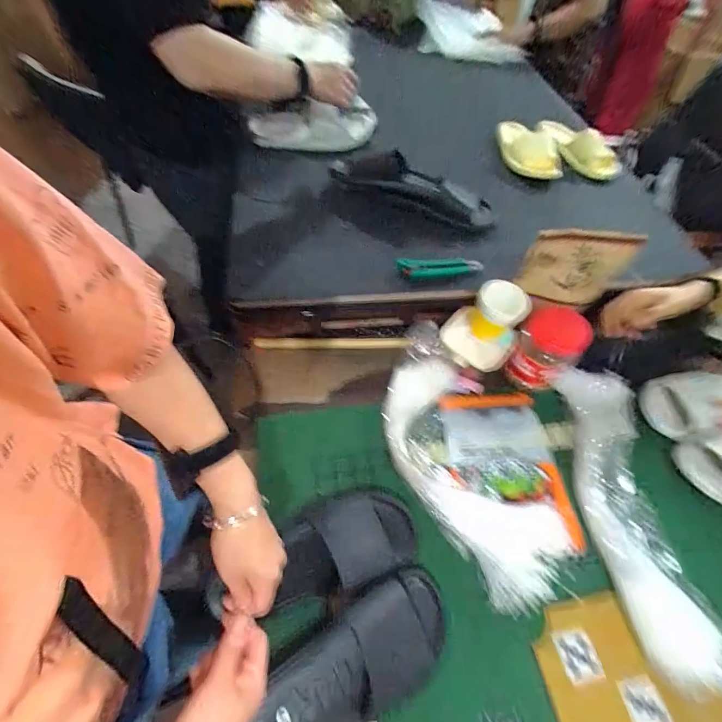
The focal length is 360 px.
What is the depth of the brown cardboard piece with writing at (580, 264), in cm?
58.7
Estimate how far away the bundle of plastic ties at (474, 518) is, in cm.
53.7
